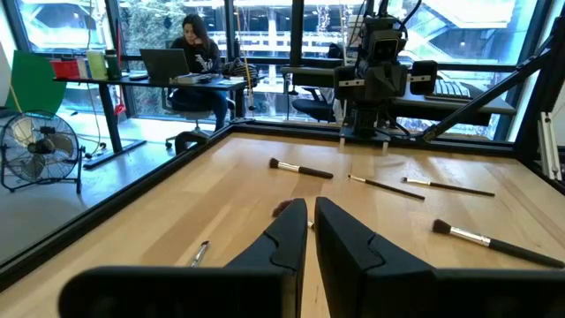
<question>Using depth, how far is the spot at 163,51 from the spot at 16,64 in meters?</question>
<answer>Approx. 2.45m.</answer>
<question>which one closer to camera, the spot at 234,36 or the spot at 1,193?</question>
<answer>The spot at 1,193.</answer>
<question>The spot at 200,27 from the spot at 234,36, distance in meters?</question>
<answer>Approx. 0.38m.</answer>
